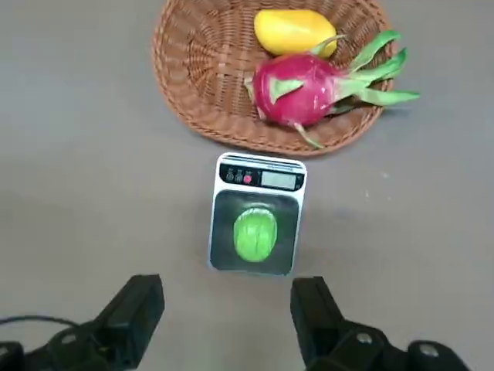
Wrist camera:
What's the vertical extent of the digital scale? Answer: 103 millimetres.
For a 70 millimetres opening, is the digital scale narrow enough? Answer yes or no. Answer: No.
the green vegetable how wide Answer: 62 millimetres.
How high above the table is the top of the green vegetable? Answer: 104 millimetres.
